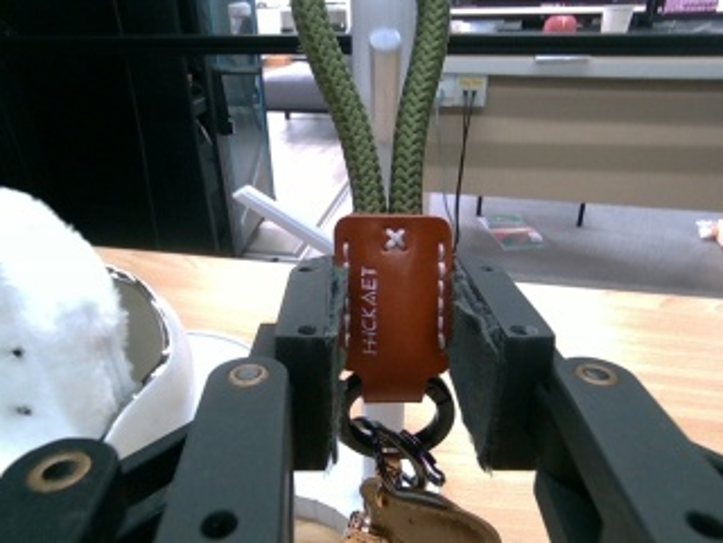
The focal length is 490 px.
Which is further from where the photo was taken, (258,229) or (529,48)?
(258,229)

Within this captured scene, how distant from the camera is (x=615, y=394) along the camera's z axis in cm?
6.7

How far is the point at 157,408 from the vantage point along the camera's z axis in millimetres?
202

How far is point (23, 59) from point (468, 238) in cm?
155.2

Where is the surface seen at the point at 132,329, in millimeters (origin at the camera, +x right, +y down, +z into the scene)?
(-108, 27, 229)

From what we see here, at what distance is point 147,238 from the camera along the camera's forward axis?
145.6 cm

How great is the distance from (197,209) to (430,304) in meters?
1.446

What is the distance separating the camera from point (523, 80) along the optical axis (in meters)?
1.318

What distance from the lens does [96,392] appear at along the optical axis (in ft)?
0.600

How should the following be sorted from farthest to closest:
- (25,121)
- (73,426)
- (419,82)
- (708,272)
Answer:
(708,272)
(25,121)
(73,426)
(419,82)

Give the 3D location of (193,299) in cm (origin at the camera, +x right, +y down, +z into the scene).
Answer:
(-14.5, 2.4, 42.0)

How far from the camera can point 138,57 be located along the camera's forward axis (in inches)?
48.52

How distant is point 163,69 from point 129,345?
1.233m

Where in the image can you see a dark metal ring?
[396,426]

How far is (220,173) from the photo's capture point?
151.7cm

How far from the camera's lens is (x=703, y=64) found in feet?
4.084

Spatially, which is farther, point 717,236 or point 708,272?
point 717,236

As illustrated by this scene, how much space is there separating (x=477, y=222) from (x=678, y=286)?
0.772 metres
